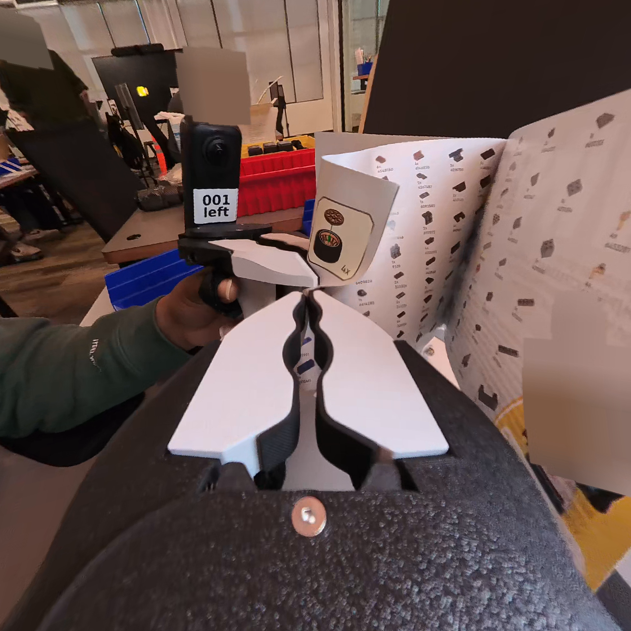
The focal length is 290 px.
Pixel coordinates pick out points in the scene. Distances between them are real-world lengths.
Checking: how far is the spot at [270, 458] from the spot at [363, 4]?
roughly 7205 millimeters
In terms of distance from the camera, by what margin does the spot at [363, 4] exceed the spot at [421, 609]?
Depth difference is 4844 millimeters.
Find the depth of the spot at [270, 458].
That's 71 millimeters.
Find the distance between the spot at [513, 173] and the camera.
The depth is 140 millimeters.
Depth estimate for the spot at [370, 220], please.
Roughly 130 millimeters from the viewpoint.
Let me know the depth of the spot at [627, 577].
Maybe 233 millimeters.
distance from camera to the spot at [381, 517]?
50 millimeters, roughly.
